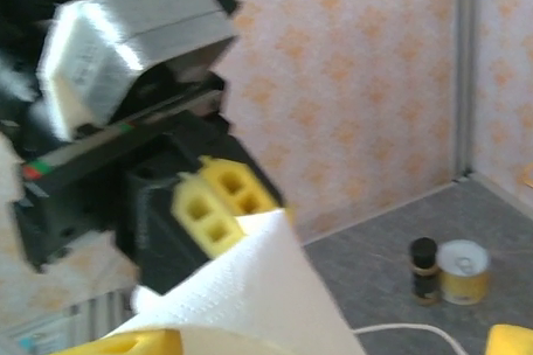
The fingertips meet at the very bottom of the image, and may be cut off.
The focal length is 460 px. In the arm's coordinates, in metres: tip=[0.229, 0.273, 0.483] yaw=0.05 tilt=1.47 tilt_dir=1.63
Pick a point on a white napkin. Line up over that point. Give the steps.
White napkin: at (263, 292)
Spot straight below the gripper: below the picture
Gap right in the picture ≈ -0.018 m
Gap up in the picture ≈ 0.020 m
Picture right, in the arm's axes = (cos(yaw), sin(yaw)) = (cos(0.05), sin(0.05)) = (0.999, 0.050)
Picture up, in the arm's axes = (-sin(yaw), cos(yaw)) = (-0.050, 0.999)
Move = gap right × picture right + gap up × picture up = -0.018 × (0.999, 0.050) + 0.020 × (-0.050, 0.999) = (-0.019, 0.019) m
Goal = tip + move = (0.229, 0.273) + (-0.019, 0.019) = (0.210, 0.292) m
Distance to move = √((-0.019)² + 0.019²) = 0.027 m
Lined up before moving (within 0.02 m)? 0.027 ≥ 0.02, so no
